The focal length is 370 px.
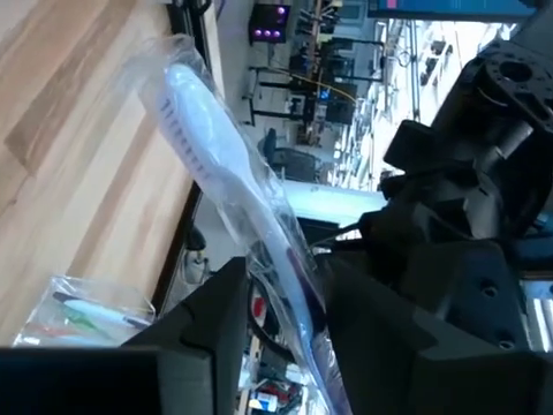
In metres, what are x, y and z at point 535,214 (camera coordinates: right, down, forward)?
(0.139, 0.004, 0.210)

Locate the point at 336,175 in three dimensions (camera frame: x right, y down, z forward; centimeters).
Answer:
(94.2, -49.8, 596.8)

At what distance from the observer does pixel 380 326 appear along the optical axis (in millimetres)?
70

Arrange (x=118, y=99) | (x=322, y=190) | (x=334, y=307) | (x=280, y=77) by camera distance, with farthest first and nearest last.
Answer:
(x=322, y=190) → (x=280, y=77) → (x=118, y=99) → (x=334, y=307)

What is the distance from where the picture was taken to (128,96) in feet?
1.27

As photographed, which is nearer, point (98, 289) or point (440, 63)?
point (98, 289)

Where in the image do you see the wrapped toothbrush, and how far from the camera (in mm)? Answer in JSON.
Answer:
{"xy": [227, 197], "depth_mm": 103}

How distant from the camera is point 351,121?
5310 mm

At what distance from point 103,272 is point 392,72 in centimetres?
571.3

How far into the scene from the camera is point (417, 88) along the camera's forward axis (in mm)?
5256

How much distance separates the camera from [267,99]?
576.0 centimetres

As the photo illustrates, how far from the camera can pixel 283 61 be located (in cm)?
555.3

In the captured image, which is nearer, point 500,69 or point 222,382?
point 222,382

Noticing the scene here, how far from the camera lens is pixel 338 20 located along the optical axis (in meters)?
5.41

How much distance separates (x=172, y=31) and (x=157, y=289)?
1.204 feet

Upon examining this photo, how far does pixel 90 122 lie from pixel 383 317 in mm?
334

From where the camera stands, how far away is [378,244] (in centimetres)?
17.3

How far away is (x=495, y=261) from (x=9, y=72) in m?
0.29
